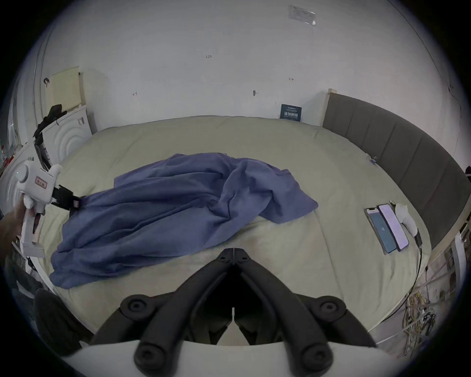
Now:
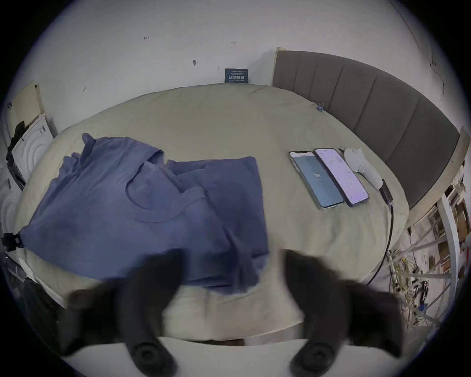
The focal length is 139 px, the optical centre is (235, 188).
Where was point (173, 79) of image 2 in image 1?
[231, 106]
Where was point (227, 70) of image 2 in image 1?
[283, 105]
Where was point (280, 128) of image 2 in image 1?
[354, 184]
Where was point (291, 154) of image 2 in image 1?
[367, 211]
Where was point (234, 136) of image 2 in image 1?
[329, 191]
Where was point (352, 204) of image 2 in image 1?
[400, 249]
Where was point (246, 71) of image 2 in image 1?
[299, 109]
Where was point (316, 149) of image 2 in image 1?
[379, 205]
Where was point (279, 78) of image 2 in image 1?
[331, 121]
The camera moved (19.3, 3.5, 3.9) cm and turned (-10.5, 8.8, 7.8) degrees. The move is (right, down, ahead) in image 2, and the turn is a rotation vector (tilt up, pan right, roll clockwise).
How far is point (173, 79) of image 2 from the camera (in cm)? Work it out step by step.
In image 1: (231, 106)
Lens distortion: too large to triangulate
Depth by eye ≈ 73.4 cm
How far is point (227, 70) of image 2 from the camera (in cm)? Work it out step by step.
In image 1: (283, 105)
Lens distortion: too large to triangulate
Depth by eye ≈ 78.1 cm
